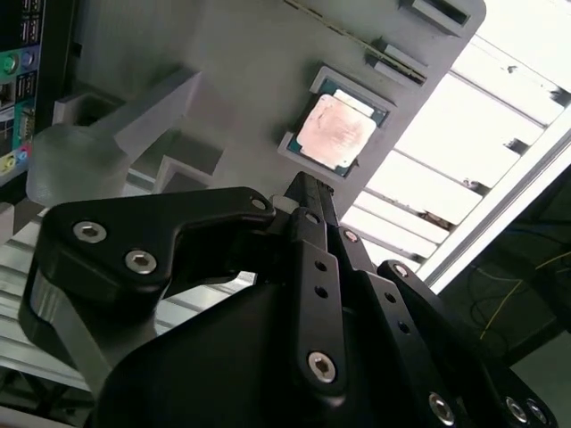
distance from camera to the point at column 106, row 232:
7.6 cm
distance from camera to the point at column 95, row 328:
6.7 cm
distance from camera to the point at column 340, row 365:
6.6 cm
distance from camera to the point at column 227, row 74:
23.3 cm
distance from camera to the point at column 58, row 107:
21.0 cm
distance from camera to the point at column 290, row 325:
7.1 cm
